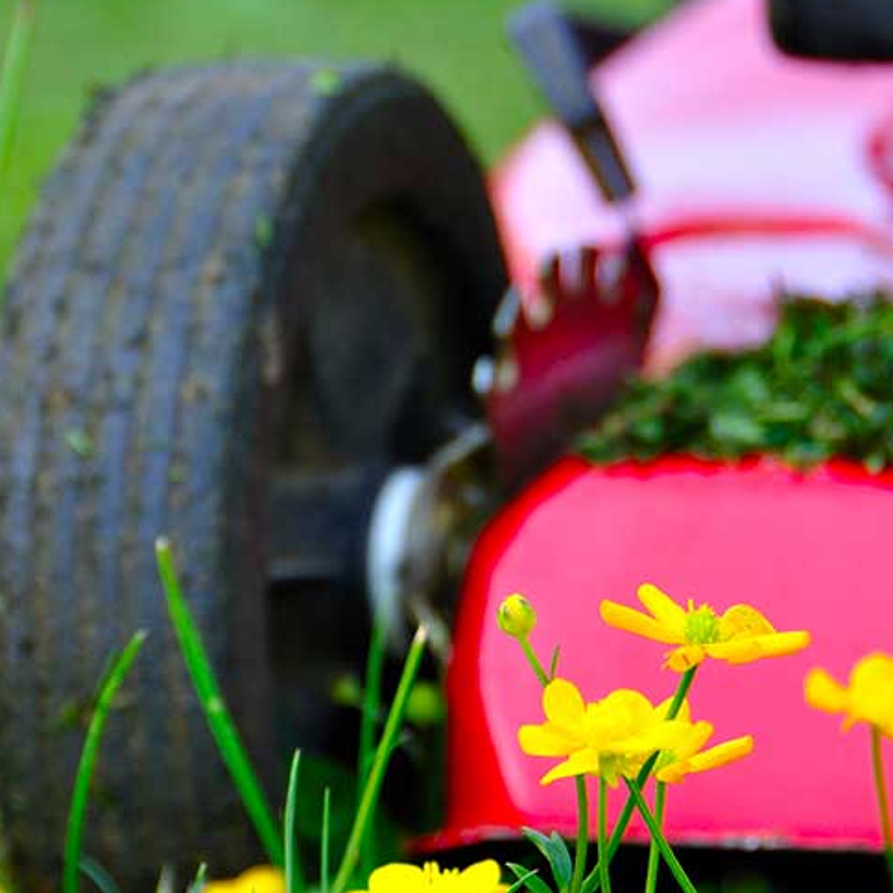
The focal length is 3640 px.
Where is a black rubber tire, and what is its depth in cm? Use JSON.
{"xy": [205, 434], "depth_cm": 65.9}
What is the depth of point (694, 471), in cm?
66.1
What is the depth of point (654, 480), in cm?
66.2
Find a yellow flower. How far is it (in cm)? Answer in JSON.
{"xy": [622, 735], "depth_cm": 51.3}
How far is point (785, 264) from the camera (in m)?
0.836
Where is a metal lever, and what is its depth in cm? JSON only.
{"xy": [571, 87], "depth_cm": 78.7}
